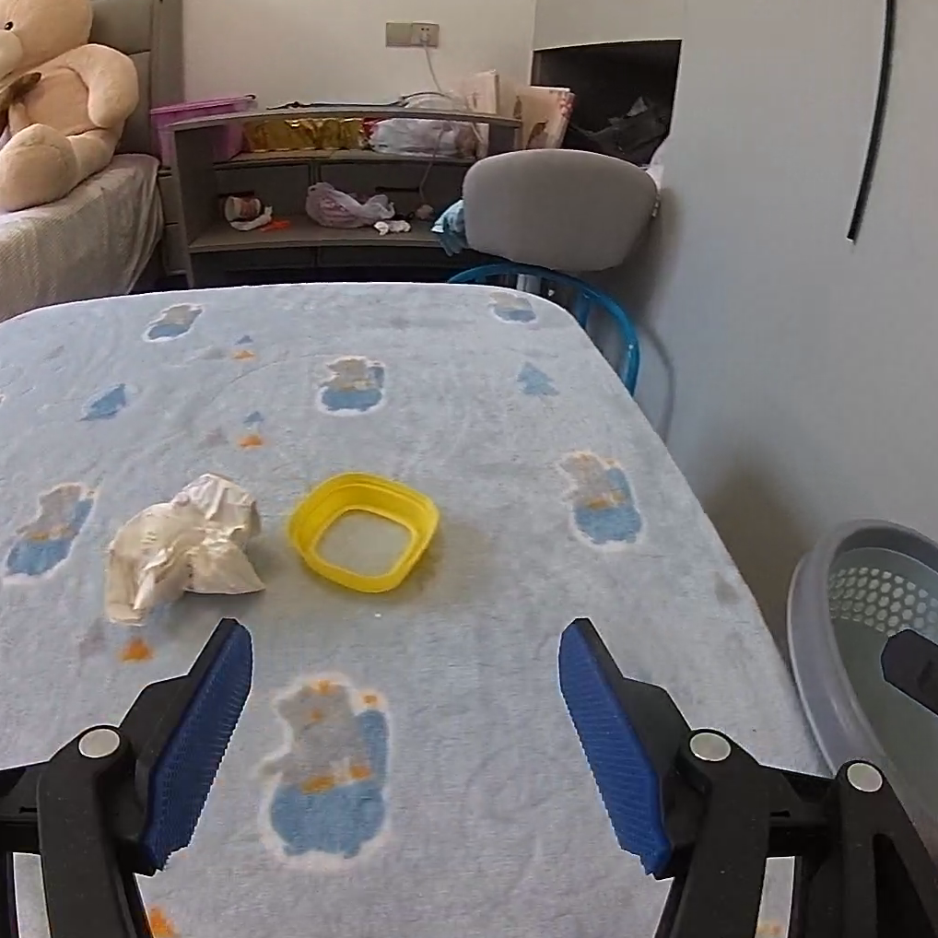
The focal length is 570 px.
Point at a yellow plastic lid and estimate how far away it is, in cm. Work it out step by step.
Location: (347, 498)
Endpoints: (302, 500), (419, 558)
Size in the image = √((419 − 302)² + (558 − 500)²) = 131 px
Physical size ≈ 7.1 cm
Distance from the camera = focal length × physical size ÷ size in the image = 570 × 7.1 ÷ 131 = 30.9 cm
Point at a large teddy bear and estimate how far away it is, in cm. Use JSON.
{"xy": [41, 157], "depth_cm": 79.4}
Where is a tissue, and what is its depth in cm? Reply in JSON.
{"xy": [183, 543], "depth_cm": 25.9}
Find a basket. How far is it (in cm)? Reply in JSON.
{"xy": [874, 580], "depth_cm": 31.6}
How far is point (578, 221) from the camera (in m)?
0.86
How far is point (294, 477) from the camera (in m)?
0.34
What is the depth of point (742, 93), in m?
0.56
